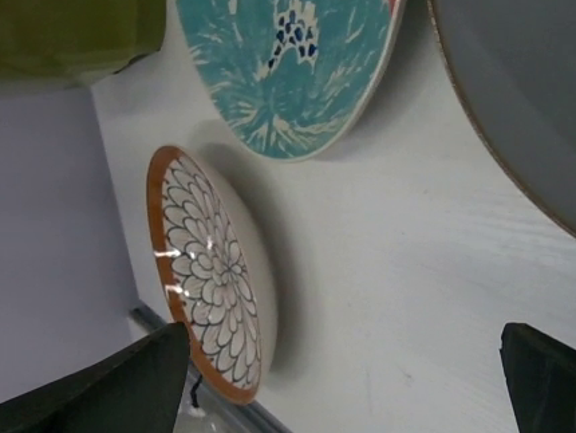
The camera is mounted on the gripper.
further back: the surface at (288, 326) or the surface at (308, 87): the surface at (288, 326)
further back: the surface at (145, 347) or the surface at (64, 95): the surface at (64, 95)
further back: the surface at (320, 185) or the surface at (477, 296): the surface at (320, 185)
